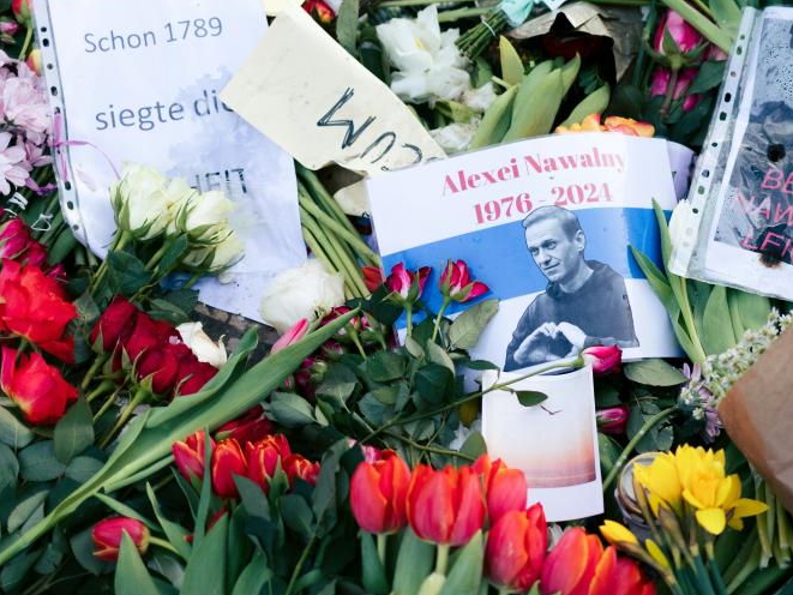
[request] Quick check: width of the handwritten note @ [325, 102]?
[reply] 10.5 centimeters
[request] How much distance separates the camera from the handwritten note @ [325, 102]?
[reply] 137.9 centimeters
